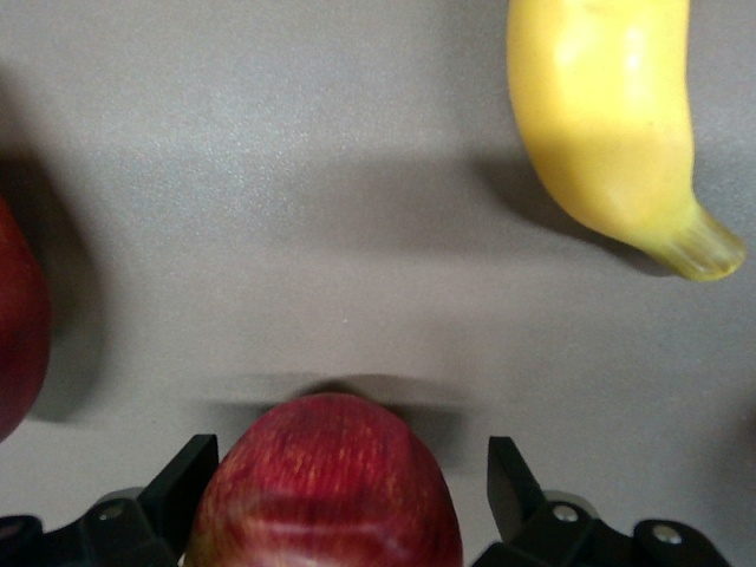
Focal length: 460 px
<question>Aligning with the banana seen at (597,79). Lateral correction? Vertical correction, in inches? A rough figure will do. Answer in a sentence.</question>
<answer>Lining the jaws up with the banana requires a translation of 2 inches right and 5 inches up.</answer>
<question>how far away is the apple seen at (328,483) from the camera in this shot
I need it in inches. A rough figure will do. Answer in a sentence.</question>
<answer>Looking through the camera, the apple seen at (328,483) is about 4 inches away.</answer>
